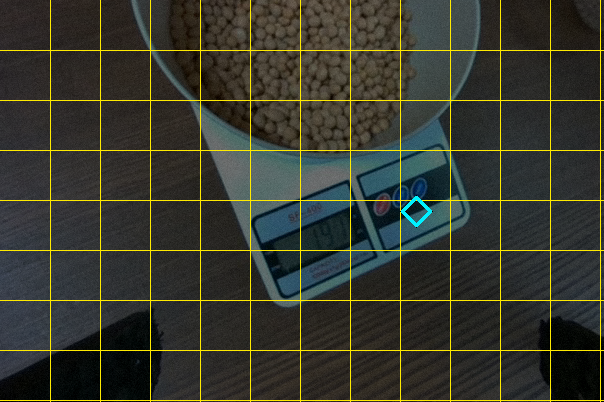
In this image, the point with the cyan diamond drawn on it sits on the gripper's right.
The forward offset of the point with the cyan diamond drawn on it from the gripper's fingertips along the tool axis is 17.9 centimetres.
